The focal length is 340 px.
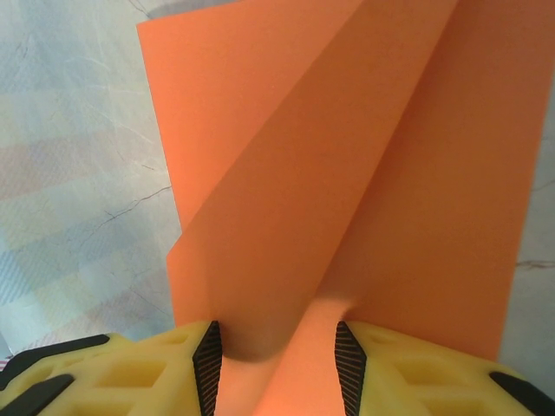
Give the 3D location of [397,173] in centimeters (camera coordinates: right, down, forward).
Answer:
(2.4, -0.7, 6.7)

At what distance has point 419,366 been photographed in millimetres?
69

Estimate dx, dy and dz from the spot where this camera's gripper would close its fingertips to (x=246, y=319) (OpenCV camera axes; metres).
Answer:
(-0.010, -0.001, 0.012)

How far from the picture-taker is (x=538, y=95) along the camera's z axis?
0.05 m

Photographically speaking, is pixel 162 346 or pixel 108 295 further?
pixel 108 295

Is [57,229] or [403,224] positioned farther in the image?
[57,229]

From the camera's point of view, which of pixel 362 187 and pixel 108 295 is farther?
pixel 108 295

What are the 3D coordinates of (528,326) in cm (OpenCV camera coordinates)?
(4.8, 2.2, 6.3)

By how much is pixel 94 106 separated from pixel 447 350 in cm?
13.8

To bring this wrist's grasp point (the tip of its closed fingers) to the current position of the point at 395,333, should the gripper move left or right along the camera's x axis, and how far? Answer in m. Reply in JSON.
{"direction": "right", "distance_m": 0.027}

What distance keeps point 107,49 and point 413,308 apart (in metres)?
0.12

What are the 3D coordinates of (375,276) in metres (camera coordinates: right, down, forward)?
(0.023, 0.015, 0.078)

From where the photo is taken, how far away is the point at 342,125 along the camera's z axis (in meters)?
0.07

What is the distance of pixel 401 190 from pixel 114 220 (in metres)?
0.13

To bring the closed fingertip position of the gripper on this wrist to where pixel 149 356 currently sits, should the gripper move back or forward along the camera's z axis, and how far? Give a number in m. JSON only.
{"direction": "back", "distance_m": 0.022}

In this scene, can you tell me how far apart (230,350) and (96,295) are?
0.13 meters

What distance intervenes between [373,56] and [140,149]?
8.7cm

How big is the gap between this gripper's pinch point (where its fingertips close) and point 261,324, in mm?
11

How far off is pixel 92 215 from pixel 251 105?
4.78 inches

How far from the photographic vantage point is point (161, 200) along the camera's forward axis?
12.3cm

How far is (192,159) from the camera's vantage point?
100mm

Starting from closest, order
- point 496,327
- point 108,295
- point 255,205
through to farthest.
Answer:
point 496,327
point 255,205
point 108,295

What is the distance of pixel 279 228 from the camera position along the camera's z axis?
88 mm

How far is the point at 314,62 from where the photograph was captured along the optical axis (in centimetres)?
6.8

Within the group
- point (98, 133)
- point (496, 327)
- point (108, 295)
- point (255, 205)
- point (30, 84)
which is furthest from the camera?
point (108, 295)

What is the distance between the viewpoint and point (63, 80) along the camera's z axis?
13.5 cm

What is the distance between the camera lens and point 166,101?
100 millimetres
